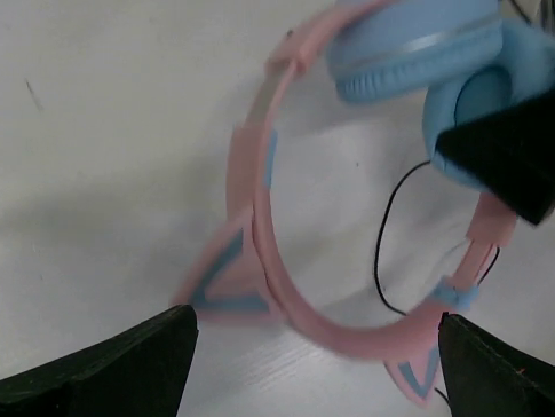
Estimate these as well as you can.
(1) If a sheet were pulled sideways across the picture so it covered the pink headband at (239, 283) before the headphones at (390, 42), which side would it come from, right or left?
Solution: left
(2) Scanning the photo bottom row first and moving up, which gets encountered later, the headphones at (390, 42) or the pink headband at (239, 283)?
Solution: the headphones
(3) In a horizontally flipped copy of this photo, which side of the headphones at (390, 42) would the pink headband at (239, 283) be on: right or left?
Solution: right
